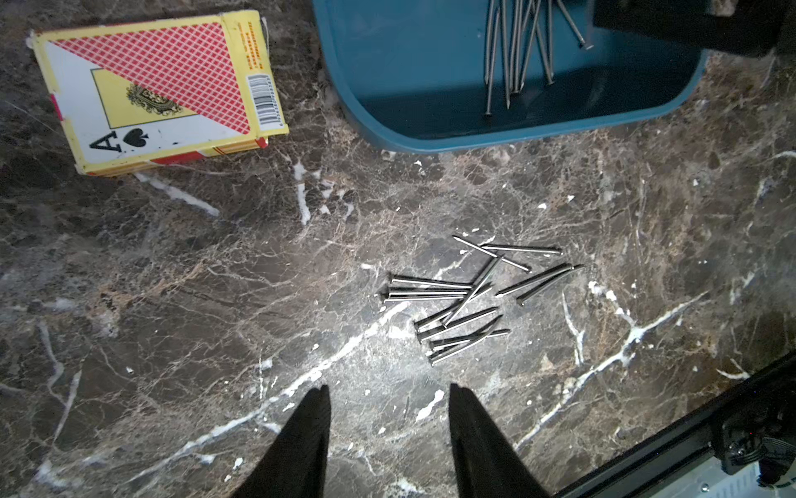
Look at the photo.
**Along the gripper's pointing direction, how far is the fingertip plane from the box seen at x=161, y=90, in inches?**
I'd say 4.3 inches.

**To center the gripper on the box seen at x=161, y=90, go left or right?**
Looks like left.

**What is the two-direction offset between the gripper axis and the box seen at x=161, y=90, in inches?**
Move the gripper 4.9 inches left and 3.5 inches up.

